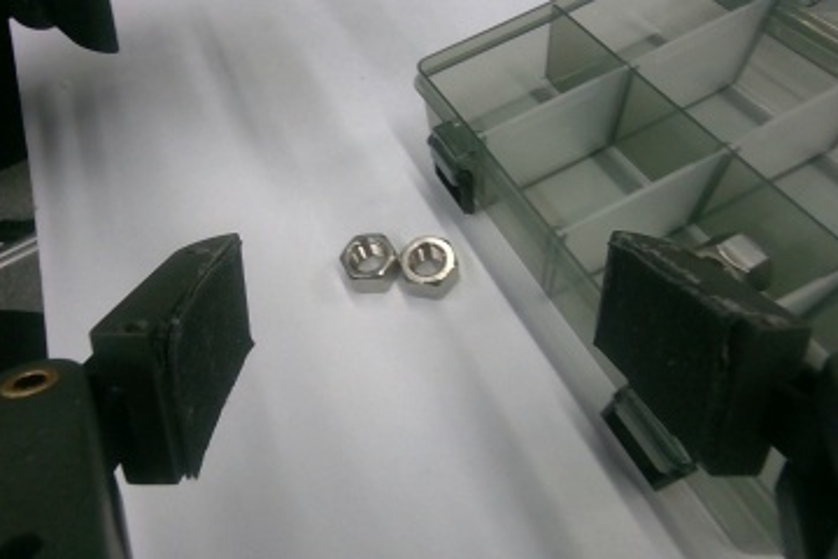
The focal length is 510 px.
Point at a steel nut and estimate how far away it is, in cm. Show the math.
Location: (736, 252)
Endpoints: (713, 240), (771, 275)
Size in the image = √((771 - 713)² + (275 - 240)²) = 68 px
Real size ≈ 2.0 cm
Depth = focal length × real size / size in the image = 510 × 2.0 / 68 = 15.0 cm
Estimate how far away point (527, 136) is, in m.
0.19
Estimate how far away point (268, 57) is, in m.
0.29
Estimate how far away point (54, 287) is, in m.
0.23
